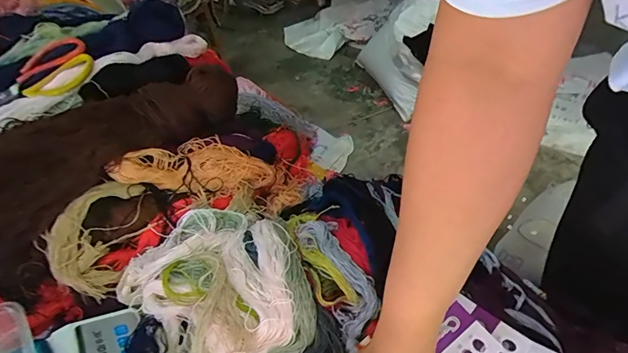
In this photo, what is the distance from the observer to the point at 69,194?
487 mm

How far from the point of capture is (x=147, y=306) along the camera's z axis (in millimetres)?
426

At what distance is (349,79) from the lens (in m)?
1.84

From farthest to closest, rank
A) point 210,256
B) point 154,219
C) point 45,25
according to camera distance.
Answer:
point 45,25 → point 154,219 → point 210,256

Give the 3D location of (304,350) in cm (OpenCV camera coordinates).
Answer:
(-0.9, 16.7, 38.6)

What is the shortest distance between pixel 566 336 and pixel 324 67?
1686 millimetres

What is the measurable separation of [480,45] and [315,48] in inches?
71.33

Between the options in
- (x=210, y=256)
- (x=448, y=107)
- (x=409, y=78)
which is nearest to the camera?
(x=448, y=107)

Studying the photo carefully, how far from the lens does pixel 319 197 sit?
1.885 ft

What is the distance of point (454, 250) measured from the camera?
0.981ft

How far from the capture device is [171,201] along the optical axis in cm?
51.6

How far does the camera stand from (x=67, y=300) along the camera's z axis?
0.50 metres

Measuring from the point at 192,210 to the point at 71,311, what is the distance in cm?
19.4

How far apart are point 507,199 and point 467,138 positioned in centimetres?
6.1

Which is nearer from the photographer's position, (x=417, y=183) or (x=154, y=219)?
(x=417, y=183)

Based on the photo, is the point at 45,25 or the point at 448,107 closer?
the point at 448,107

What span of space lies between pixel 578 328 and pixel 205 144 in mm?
480

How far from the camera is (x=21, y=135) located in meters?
0.47

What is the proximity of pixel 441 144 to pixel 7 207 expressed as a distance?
485 millimetres

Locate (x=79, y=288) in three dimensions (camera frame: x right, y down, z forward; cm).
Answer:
(-28.1, 13.5, 48.1)

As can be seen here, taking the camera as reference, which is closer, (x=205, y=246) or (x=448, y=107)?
(x=448, y=107)

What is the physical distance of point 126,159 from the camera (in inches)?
19.72

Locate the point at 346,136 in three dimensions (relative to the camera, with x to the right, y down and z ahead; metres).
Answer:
(0.128, -0.159, 1.579)
